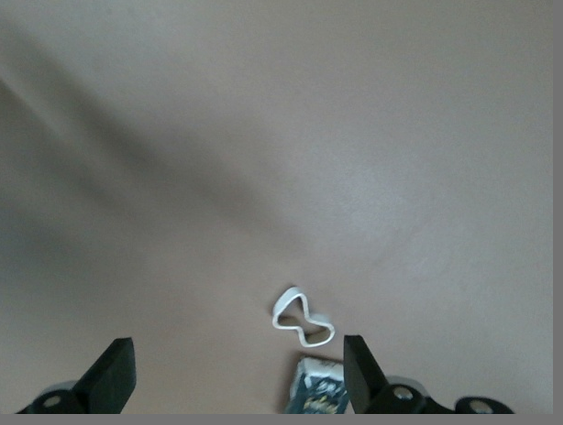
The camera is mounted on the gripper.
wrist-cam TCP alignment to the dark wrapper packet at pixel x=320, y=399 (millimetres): right: 65, then down: 128
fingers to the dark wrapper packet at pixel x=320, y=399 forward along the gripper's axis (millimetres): 144
